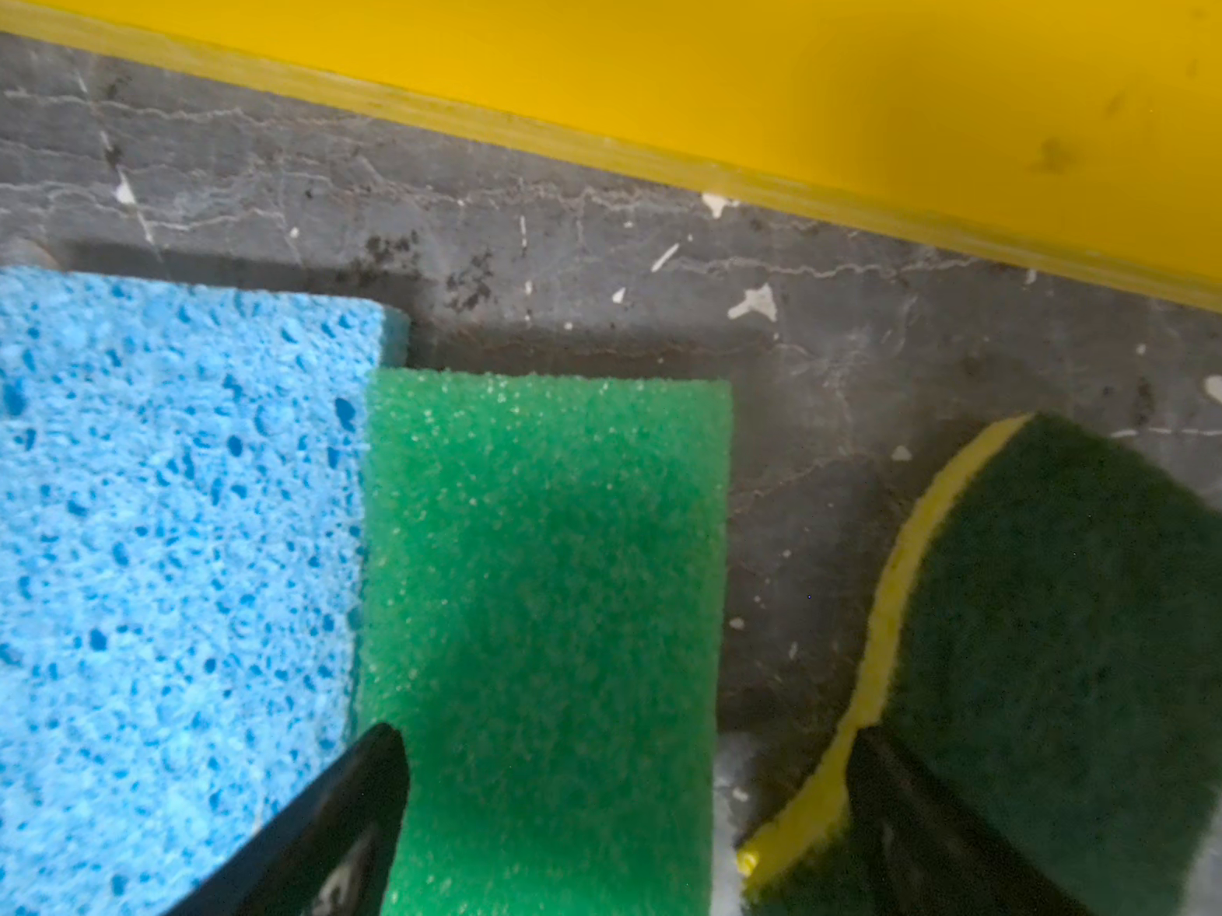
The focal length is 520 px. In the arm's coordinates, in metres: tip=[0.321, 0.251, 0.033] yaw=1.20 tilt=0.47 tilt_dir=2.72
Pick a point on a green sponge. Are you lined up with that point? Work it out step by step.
Green sponge: at (546, 590)
Where the gripper would land: (624, 741)
Offset right in the picture ≈ -0.015 m
Offset up in the picture ≈ 0.027 m
Picture right, in the arm's axes = (cos(yaw), sin(yaw)) = (cos(1.20), sin(1.20)) = (0.362, 0.932)
Picture up, in the arm's axes = (-sin(yaw), cos(yaw)) = (-0.932, 0.362)
Move = offset right × picture right + offset up × picture up = -0.015 × (0.362, 0.932) + 0.027 × (-0.932, 0.362) = (-0.031, -0.004) m
New position = tip + move = (0.321, 0.251) + (-0.031, -0.004) = (0.290, 0.247) m
Distance to move = √((-0.031)² + (-0.004)²) = 0.031 m
Lined up (within 0.02 m)? 0.031 ≥ 0.02, so no
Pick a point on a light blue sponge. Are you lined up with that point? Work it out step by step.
Light blue sponge: at (162, 544)
Where the gripper would land: (624, 741)
Offset right in the picture ≈ -0.088 m
Offset up in the picture ≈ 0.034 m
Picture right, in the arm's axes = (cos(yaw), sin(yaw)) = (cos(1.20), sin(1.20)) = (0.362, 0.932)
Picture up, in the arm's axes = (-sin(yaw), cos(yaw)) = (-0.932, 0.362)
Move = offset right × picture right + offset up × picture up = -0.088 × (0.362, 0.932) + 0.034 × (-0.932, 0.362) = (-0.064, -0.070) m
New position = tip + move = (0.321, 0.251) + (-0.064, -0.070) = (0.257, 0.181) m
Distance to move = √((-0.064)² + (-0.070)²) = 0.095 m
Lined up (within 0.02 m)? 0.095 ≥ 0.02, so no
